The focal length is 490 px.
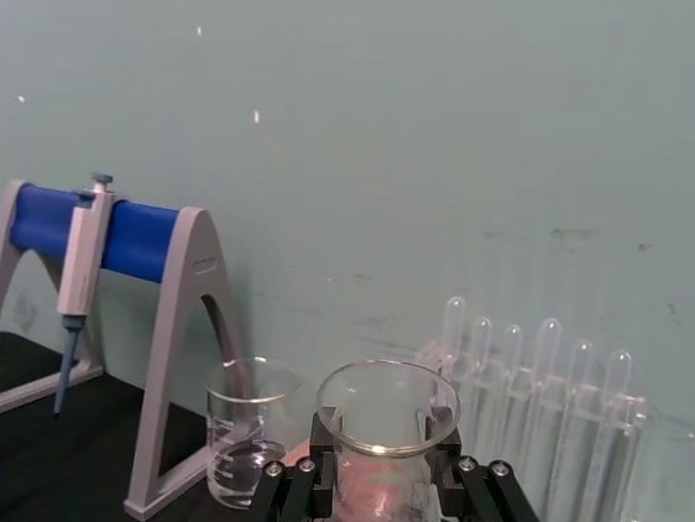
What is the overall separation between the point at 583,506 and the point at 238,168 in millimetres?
441

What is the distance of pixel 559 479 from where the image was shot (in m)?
0.38

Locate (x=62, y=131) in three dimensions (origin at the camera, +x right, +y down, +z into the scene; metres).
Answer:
(-0.376, -0.171, 0.653)

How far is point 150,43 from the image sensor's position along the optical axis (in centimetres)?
54.7

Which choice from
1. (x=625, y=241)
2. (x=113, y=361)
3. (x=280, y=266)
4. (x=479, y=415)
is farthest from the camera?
(x=113, y=361)

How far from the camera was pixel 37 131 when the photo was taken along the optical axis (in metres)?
0.68

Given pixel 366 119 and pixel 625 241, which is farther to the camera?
pixel 366 119

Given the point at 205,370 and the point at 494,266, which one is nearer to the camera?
the point at 494,266

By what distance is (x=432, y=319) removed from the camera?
0.43 m

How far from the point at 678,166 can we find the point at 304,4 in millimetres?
332

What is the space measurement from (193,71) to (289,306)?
26.8 centimetres

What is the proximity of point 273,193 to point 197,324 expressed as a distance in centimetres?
20.2

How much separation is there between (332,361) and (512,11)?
34.3 cm

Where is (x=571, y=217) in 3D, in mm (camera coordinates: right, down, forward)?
(165, -32, 353)

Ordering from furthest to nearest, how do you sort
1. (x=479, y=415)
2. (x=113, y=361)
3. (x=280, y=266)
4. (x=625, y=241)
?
(x=113, y=361)
(x=280, y=266)
(x=479, y=415)
(x=625, y=241)

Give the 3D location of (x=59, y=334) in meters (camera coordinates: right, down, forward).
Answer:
(-0.436, 0.112, 0.743)

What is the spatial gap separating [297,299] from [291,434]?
0.433 ft

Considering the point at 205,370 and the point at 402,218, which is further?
the point at 205,370

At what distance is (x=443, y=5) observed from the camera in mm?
378

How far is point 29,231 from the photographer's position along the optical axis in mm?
540

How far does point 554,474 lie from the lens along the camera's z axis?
381 mm

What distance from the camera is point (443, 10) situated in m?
0.38

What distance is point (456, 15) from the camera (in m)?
0.37
